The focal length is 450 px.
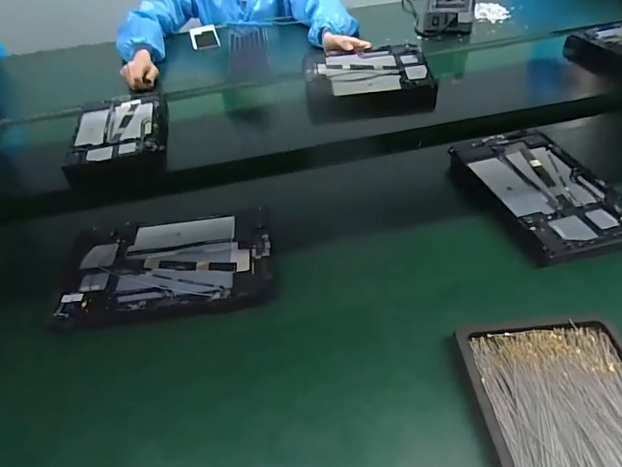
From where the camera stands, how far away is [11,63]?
45.11 inches

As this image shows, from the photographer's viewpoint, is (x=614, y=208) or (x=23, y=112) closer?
(x=614, y=208)

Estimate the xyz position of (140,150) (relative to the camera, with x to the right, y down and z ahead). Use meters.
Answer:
(-0.283, -0.137, 0.740)

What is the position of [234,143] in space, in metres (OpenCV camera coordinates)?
(-0.282, -0.333, 1.651)

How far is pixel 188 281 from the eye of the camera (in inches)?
20.40

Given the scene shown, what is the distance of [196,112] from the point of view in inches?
61.66

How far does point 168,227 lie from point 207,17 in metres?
0.871

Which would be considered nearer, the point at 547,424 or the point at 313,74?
the point at 547,424

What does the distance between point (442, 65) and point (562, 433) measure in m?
0.933

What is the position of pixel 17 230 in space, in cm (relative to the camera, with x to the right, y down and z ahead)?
(-85.0, -0.8, 129.5)

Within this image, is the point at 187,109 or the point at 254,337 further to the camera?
the point at 187,109

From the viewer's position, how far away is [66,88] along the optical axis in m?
1.333

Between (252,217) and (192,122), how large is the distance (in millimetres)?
1096

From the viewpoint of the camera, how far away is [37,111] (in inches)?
48.46

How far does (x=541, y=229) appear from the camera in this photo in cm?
53.7

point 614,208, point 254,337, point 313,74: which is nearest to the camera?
point 254,337

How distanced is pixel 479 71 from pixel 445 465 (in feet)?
5.639

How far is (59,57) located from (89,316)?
112.2 centimetres

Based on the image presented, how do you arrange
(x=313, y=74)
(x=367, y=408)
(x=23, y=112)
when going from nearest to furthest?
(x=367, y=408) → (x=313, y=74) → (x=23, y=112)

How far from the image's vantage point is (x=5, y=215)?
124.2 centimetres

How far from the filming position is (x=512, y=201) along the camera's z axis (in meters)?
0.585

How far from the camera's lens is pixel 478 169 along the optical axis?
638 millimetres

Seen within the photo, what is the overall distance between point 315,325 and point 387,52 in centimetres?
64.2
